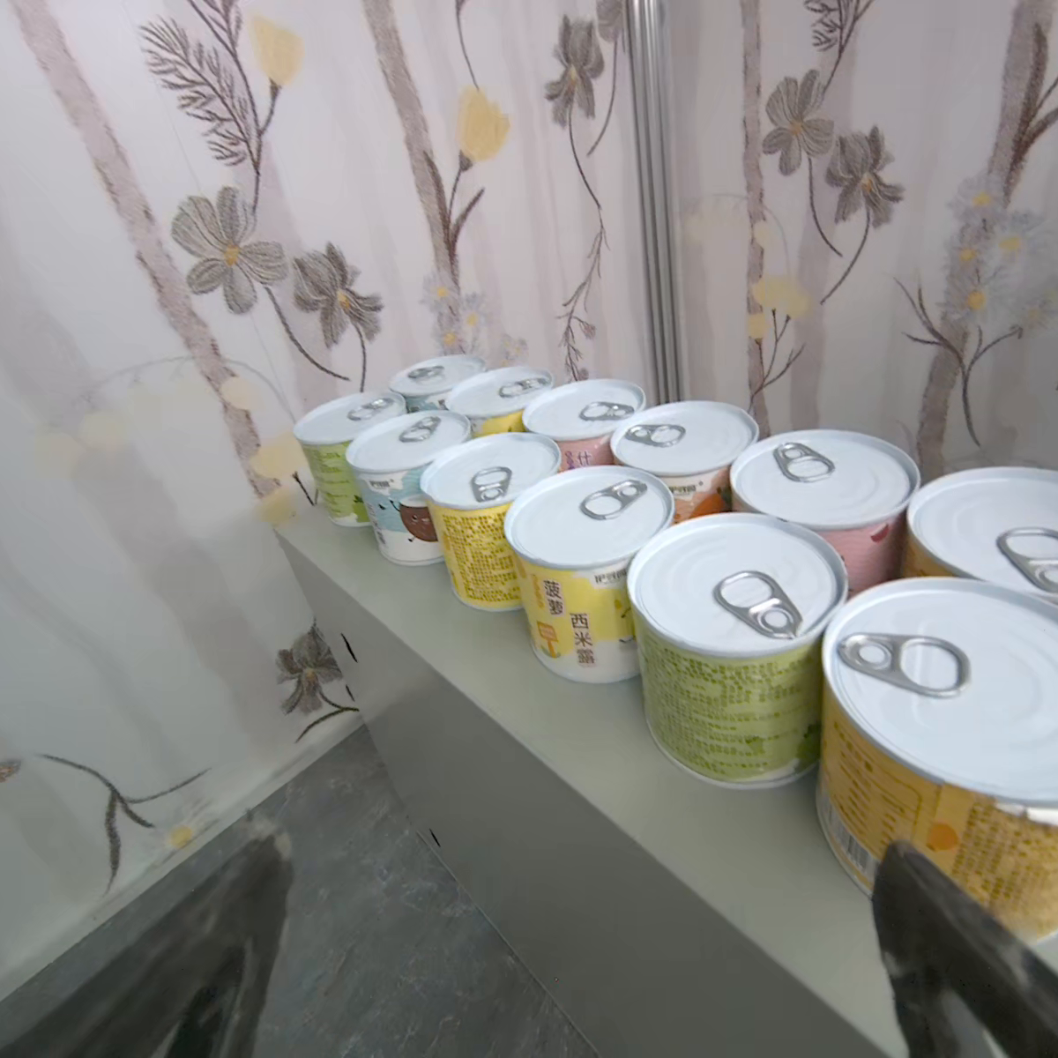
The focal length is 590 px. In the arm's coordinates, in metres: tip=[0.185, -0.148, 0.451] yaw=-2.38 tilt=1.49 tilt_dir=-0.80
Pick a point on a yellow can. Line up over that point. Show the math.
Yellow can: at (989, 714)
Where the gripper would land: (602, 982)
Offset right in the picture ≈ 0.101 m
Offset up in the picture ≈ 0.048 m
Picture right, in the arm's axes = (cos(yaw), sin(yaw)) = (cos(-2.38), sin(-2.38)) = (-0.724, -0.690)
Picture up, in the arm's axes = (-sin(yaw), cos(yaw)) = (0.690, -0.724)
Move = offset right · picture right + offset up · picture up = 0.101 · (-0.724, -0.690) + 0.048 · (0.690, -0.724) = (-0.040, -0.104) m
New position = tip + move = (0.185, -0.148) + (-0.040, -0.104) = (0.145, -0.252) m
Length of the move = √((-0.040)² + (-0.104)²) = 0.111 m
Already lined up (within 0.02 m)? 0.111 ≥ 0.02, so no
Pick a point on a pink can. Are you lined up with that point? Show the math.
Pink can: at (836, 482)
Where the gripper would land: (602, 982)
Offset right in the picture ≈ 0.106 m
Offset up in the picture ≈ 0.164 m
Picture right, in the arm's axes = (cos(yaw), sin(yaw)) = (cos(-2.38), sin(-2.38)) = (-0.724, -0.690)
Picture up, in the arm's axes = (-sin(yaw), cos(yaw)) = (0.690, -0.724)
Move = offset right · picture right + offset up · picture up = 0.106 · (-0.724, -0.690) + 0.164 · (0.690, -0.724) = (0.036, -0.192) m
New position = tip + move = (0.185, -0.148) + (0.036, -0.192) = (0.221, -0.340) m
Length of the move = √(0.036² + (-0.192)²) = 0.195 m
Lined up (within 0.02 m)? 0.195 ≥ 0.02, so no
